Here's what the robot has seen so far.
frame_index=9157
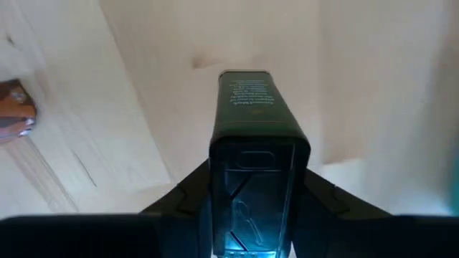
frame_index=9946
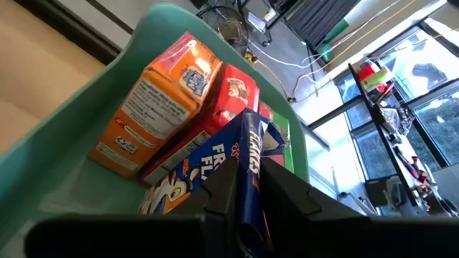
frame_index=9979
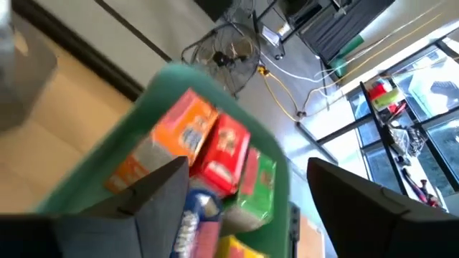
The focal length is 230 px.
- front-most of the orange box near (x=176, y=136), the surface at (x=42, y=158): orange box near (x=176, y=136)
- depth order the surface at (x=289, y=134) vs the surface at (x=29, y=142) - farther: surface at (x=289, y=134)
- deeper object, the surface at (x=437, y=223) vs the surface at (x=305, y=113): surface at (x=305, y=113)
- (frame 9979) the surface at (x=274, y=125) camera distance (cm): 231
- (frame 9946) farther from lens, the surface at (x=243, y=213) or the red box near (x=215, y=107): red box near (x=215, y=107)
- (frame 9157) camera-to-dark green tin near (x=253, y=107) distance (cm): 9
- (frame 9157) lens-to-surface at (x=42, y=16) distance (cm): 15
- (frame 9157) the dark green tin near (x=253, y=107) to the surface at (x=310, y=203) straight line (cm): 4
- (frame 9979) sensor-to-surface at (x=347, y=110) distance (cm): 432
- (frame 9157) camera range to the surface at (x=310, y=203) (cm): 7
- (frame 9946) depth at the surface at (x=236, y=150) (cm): 11
